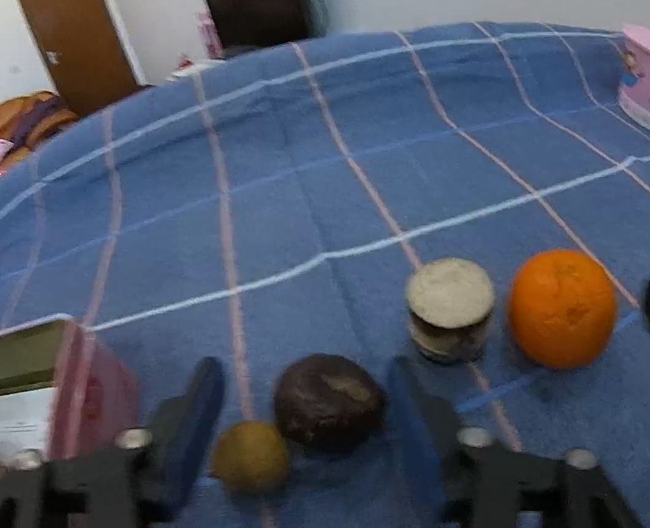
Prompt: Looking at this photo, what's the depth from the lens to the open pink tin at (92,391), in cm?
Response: 11cm.

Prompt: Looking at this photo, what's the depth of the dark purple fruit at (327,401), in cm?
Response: 11cm.

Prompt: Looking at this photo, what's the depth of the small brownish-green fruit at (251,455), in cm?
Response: 10cm.

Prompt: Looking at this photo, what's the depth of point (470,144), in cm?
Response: 24cm.

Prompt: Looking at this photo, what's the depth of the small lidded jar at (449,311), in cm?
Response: 12cm.

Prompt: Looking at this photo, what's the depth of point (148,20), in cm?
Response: 252cm.

